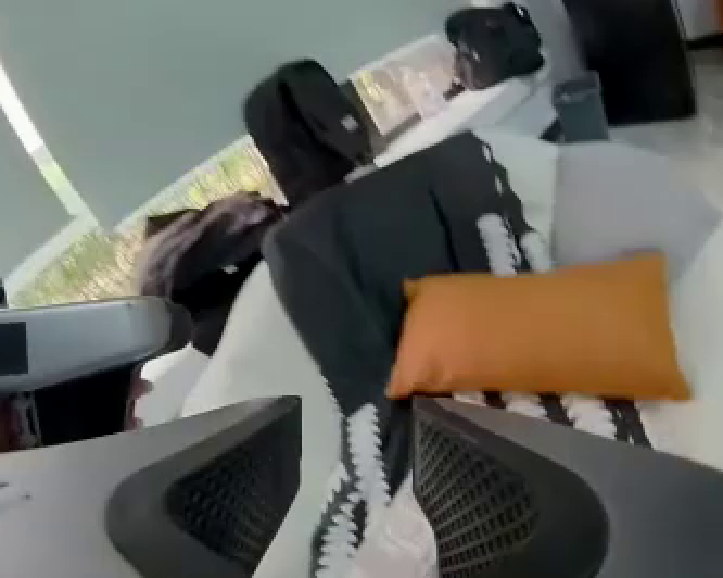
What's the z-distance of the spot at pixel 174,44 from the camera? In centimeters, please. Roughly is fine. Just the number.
63
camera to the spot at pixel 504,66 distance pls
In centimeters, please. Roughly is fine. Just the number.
102
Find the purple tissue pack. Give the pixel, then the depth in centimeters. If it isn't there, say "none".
none
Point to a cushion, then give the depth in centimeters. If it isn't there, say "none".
539,324, 35 cm
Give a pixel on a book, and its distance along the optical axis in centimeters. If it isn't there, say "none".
none
